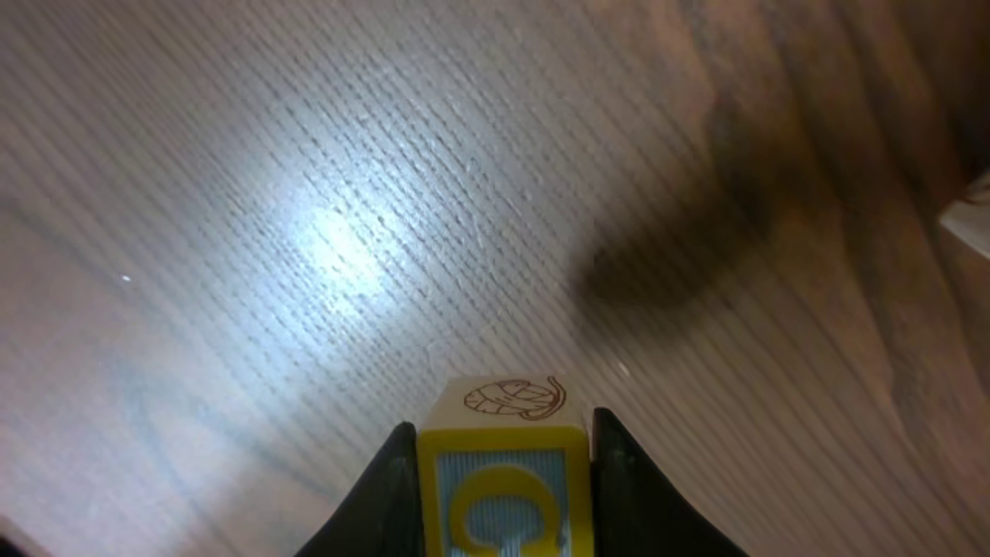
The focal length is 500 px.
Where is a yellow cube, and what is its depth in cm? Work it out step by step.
Position in the image: (503, 451)
Edges: (419, 466), (588, 466)
Size in the image = 588 - 419 = 169 px
Actual size ~ 2.8 cm
Distance = focal length * actual size / size in the image = 500 * 2.8 / 169 = 8.3 cm
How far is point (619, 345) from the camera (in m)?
0.151
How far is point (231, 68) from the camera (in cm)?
14.3
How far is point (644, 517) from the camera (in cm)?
6.1
